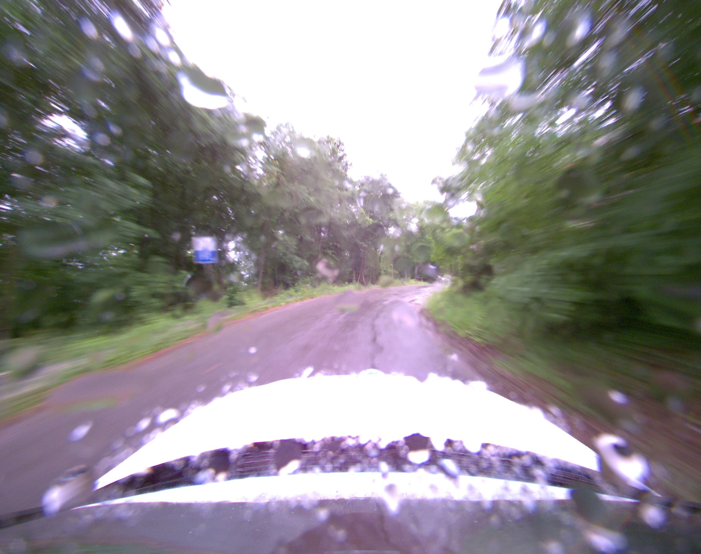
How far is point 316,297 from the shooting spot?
718 inches

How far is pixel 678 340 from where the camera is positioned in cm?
314

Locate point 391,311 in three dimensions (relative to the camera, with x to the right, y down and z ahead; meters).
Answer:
(1.59, 1.57, 11.55)

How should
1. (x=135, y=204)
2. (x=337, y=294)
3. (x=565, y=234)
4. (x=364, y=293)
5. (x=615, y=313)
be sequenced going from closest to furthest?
1. (x=615, y=313)
2. (x=565, y=234)
3. (x=135, y=204)
4. (x=337, y=294)
5. (x=364, y=293)

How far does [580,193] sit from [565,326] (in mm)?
2145

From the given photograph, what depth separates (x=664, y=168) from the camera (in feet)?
7.80

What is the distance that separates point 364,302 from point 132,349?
12.0 m

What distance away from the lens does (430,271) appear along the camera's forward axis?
75130mm

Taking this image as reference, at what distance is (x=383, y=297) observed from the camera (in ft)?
64.1

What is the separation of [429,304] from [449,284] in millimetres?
1900

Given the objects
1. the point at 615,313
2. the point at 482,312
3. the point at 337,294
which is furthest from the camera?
the point at 337,294

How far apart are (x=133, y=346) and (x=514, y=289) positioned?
24.1 feet

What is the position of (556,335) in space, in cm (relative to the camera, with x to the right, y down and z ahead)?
(334, 98, 435)

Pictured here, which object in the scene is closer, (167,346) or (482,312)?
(167,346)

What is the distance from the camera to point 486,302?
761 centimetres

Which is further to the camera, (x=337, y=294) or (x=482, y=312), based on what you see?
(x=337, y=294)

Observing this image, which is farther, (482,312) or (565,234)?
(482,312)

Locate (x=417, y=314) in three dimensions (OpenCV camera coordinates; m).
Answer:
(2.52, 1.56, 10.55)

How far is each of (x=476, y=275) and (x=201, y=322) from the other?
9.33m

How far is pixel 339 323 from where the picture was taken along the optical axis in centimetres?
870

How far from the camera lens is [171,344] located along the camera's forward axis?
607 centimetres

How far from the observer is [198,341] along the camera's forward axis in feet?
21.0

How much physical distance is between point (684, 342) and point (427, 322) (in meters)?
5.88
